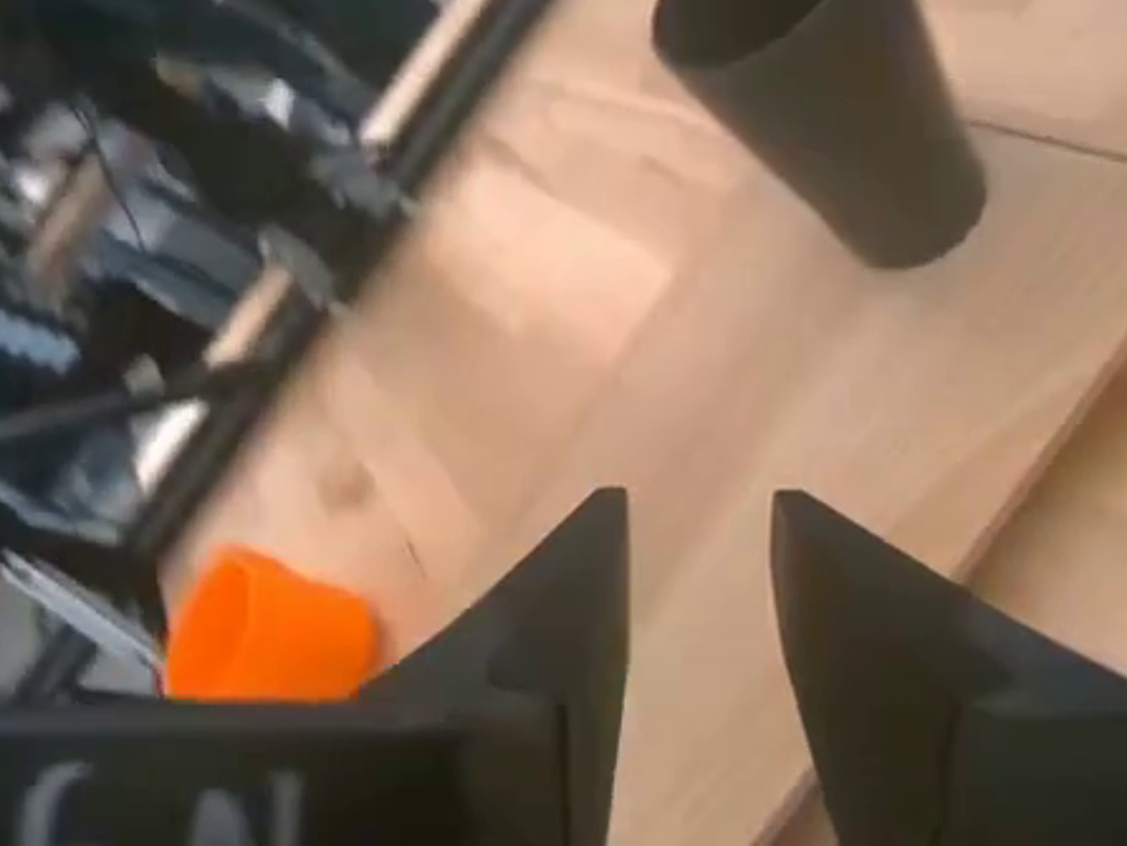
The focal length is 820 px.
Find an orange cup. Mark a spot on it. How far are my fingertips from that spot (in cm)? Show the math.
Where the fingertips would meet: at (719, 529), depth ≈ 10.9 cm
Orange cup: at (274, 632), depth ≈ 44.6 cm
Forward = object depth - fingertip depth = 44.6 - 10.9 = 33.7 cm
Right of the fingertips ≈ -20.9 cm
Down from the fingertips ≈ 11.4 cm
Distance = √(forward² + right² + down²) = √(33.7² + (-20.9)² + 11.4²) = 41.3 cm
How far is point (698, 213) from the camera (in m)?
0.49
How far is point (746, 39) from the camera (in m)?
0.28
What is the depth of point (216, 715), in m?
0.03
